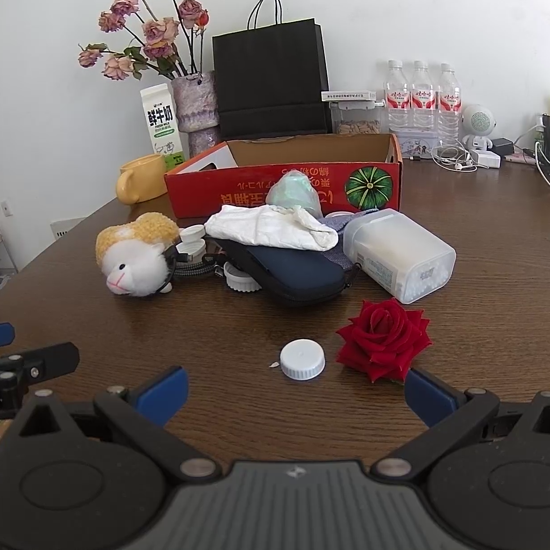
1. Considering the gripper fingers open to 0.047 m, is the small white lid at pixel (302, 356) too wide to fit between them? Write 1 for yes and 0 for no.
0
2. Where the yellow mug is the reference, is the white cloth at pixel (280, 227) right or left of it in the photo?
Right.
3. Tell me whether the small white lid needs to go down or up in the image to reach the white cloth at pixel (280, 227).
Up.
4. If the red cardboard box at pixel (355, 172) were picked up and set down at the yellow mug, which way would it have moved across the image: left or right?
Left.
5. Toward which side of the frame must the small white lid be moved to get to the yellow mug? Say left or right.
Left.
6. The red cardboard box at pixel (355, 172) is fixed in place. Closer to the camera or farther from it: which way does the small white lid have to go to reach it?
Farther.
